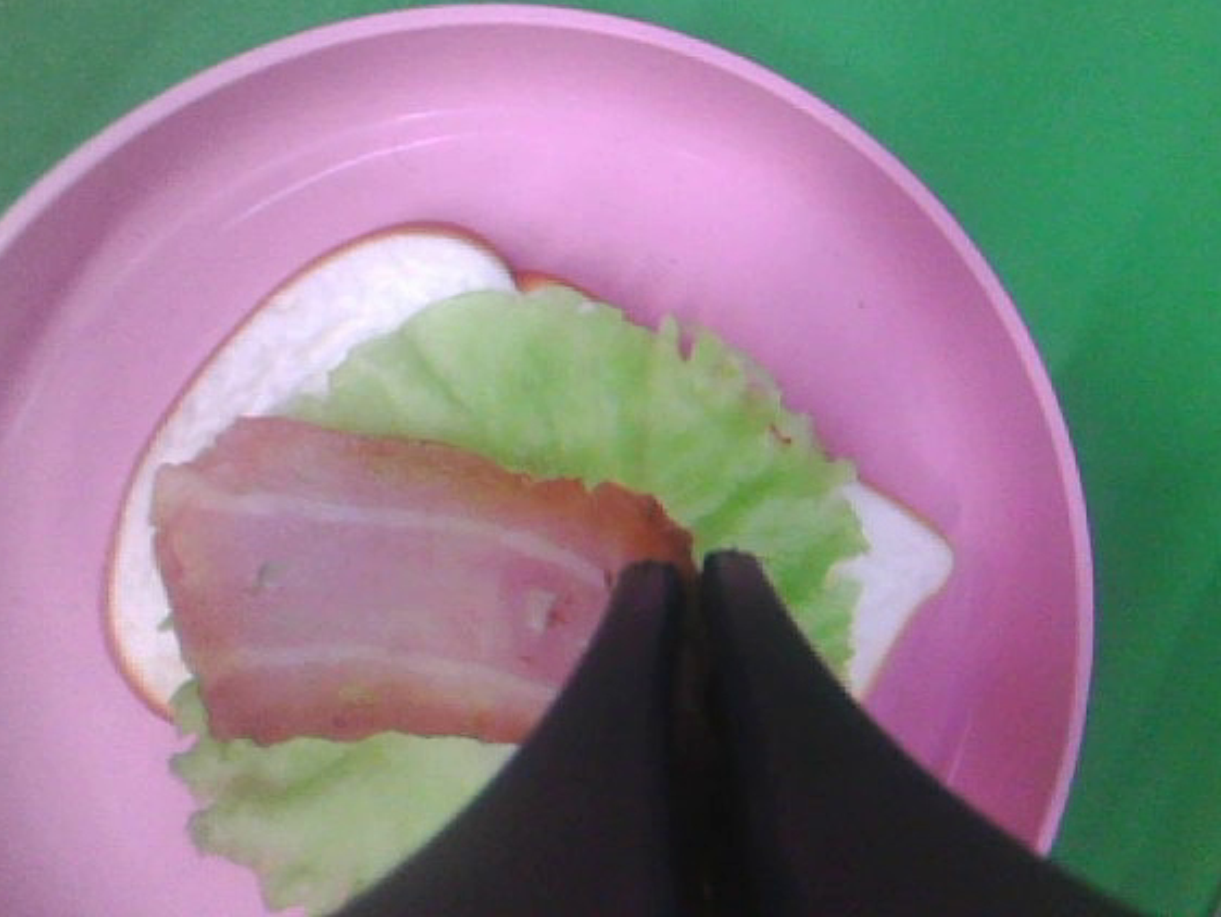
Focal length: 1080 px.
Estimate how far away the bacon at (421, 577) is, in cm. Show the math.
Physical size ~ 4.6 cm
Endpoints: (421, 442), (421, 733)
Size in the image = 733 - 442 = 291 px
Depth = focal length * physical size / size in the image = 1080 * 4.6 / 291 = 17.1 cm
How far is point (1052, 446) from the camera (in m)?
0.20
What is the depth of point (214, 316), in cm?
18.8
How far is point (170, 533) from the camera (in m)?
0.17
